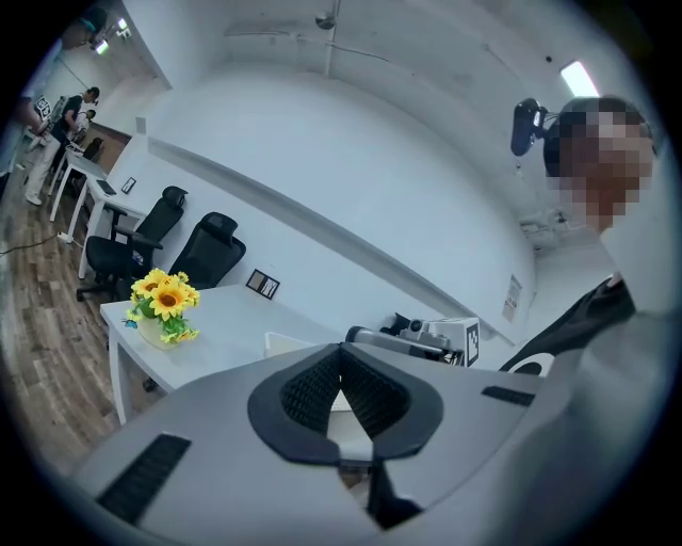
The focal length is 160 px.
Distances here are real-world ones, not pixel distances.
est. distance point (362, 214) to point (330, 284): 0.58 metres
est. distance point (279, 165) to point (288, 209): 0.35 metres
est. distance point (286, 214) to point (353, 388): 1.28 metres
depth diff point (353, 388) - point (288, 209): -1.09 metres
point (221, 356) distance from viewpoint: 0.38 metres
